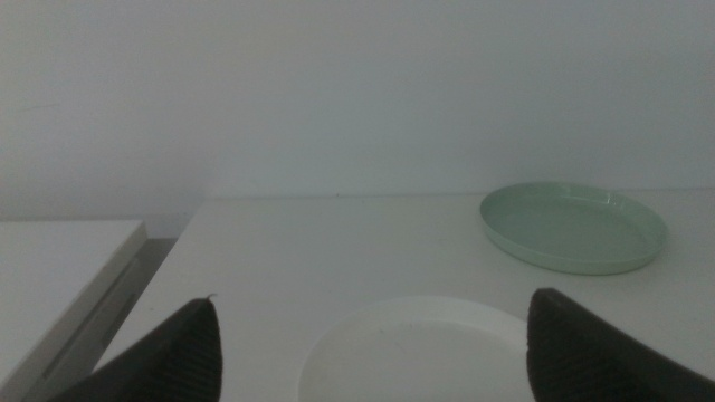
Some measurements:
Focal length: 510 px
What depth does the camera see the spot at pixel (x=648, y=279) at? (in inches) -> 18.4 inches
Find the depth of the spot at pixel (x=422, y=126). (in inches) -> 24.3 inches
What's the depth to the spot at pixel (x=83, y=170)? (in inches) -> 25.4 inches
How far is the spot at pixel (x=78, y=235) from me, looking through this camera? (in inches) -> 22.9 inches
